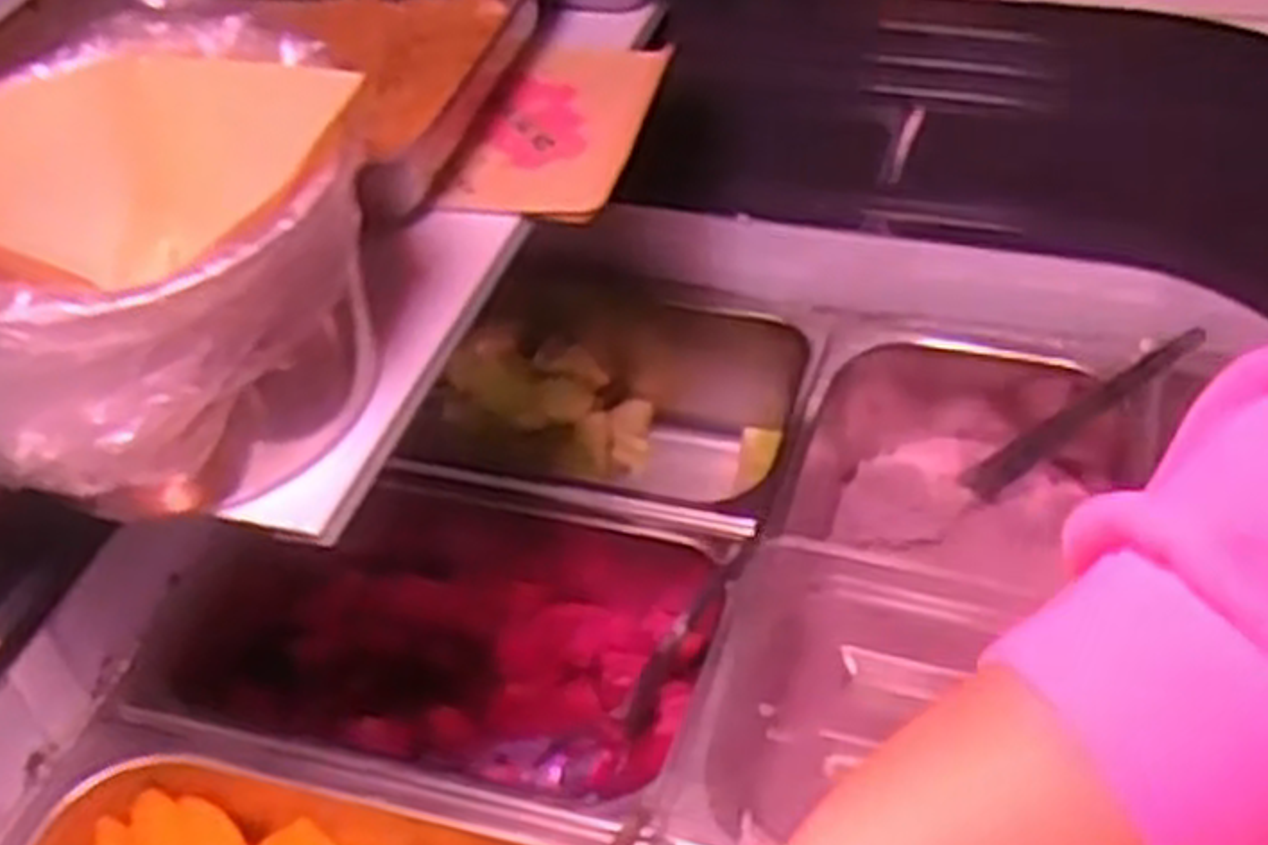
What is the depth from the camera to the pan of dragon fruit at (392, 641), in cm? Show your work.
Edges: (171, 603), (684, 719)
True size across the view ≈ 25.0 cm
Size in the image = √((684 - 171)² + (719 - 603)²) = 526 px
Focal length ≈ 1430 px
Distance from the camera = focal length × true size / size in the image = 1430 × 25.0 / 526 = 68.0 cm
